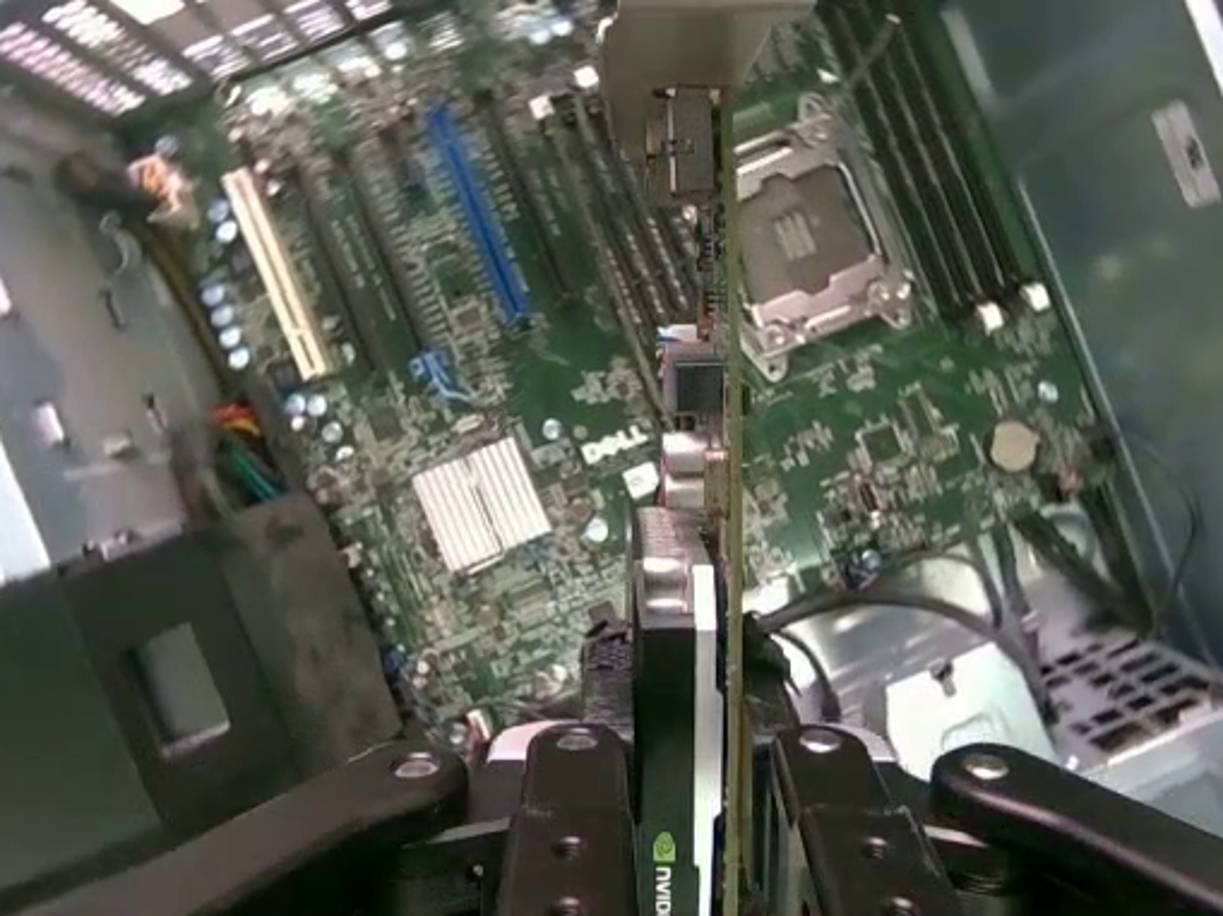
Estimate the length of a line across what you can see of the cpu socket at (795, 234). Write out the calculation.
True size: about 8.2 cm
Edges: (757, 143), (836, 329)
Size in pixels = sqrt((836 - 757)^2 + (329 - 143)^2) = 202 px
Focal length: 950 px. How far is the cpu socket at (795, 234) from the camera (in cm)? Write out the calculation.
Depth = focal length * true size / size in pixels = 950 * 8.2 / 202 = 38.6 cm
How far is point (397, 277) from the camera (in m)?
0.38
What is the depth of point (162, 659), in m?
0.25
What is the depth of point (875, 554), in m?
0.39
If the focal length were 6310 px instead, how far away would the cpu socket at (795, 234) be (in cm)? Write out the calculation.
Depth = focal length * true size / size in pixels = 6310 * 8.2 / 202 = 256.1 cm
